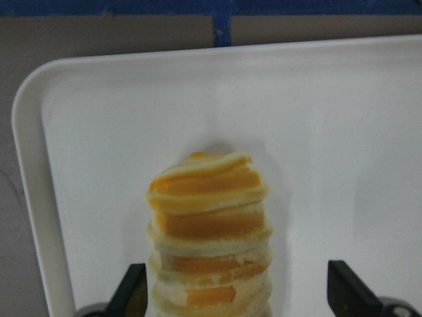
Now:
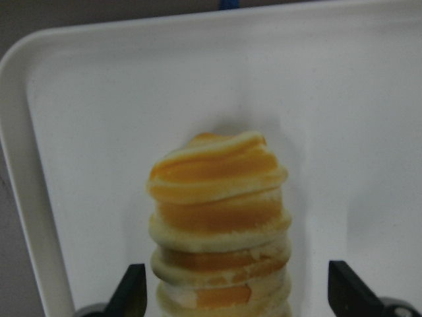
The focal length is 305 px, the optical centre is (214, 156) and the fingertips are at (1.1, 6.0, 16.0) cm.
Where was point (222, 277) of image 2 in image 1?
[210, 279]
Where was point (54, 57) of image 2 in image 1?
[68, 82]
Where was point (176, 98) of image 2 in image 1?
[174, 120]
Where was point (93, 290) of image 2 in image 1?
[94, 290]
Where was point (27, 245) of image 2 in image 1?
[36, 249]
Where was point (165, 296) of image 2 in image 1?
[159, 296]
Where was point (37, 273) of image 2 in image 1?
[44, 274]
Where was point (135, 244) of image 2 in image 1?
[133, 248]
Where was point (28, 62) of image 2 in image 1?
[45, 86]
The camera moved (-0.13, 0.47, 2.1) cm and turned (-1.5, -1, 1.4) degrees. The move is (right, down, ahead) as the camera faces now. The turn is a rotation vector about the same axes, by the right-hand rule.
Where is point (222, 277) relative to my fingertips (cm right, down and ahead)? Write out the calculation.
Same point in image 1: (210, 279)
Lens distortion: small
With the camera's turn undone = (210, 279) rotated by (1.5, 1, -1.4) degrees = (218, 270)
Parallax in y = 270 - 277 = -7 px, too small to triangulate
Depth by eye: about 12.9 cm
Right of the camera = (x - centre x) * depth / focal length = (222 - 214) * 12.9 / 305 = 0.3 cm
Down from the camera = (y - centre y) * depth / focal length = (277 - 156) * 12.9 / 305 = 5.1 cm
From the fingertips = (right, down, depth) - fingertips = (0.3, 5.1, 12.9) - (1.1, 6.0, 16.0) = (-0.8, -0.9, -3.1) cm
Between the fingers? maybe
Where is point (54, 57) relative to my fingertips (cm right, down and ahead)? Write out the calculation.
Same point in image 1: (68, 82)
Lens distortion: small
With the camera's turn undone = (68, 82) rotated by (1.5, 1, -1.4) degrees = (72, 78)
Parallax in y = 78 - 57 = 21 px
Pixels from centre = 78 - 156 = -78 px
Depth = (focal length * move down - pixels from centre * move ahead) / parallax = (305 * 0.47 - (-78) * 2.1) / 21 = (143.35 - (-163.8)) / 21 = 307.15 / 21 = 14.6 cm
Right of the camera = (x - centre x) * depth / focal length = (54 - 214) * 14.6 / 305 = -7.7 cm
Down from the camera = (y - centre y) * depth / focal length = (57 - 156) * 14.6 / 305 = -4.7 cm
From the fingertips = (right, down, depth) - fingertips = (-7.7, -4.7, 14.6) - (1.1, 6.0, 16.0) = (-8.8, -10.7, -1.4) cm
Between the fingers? no
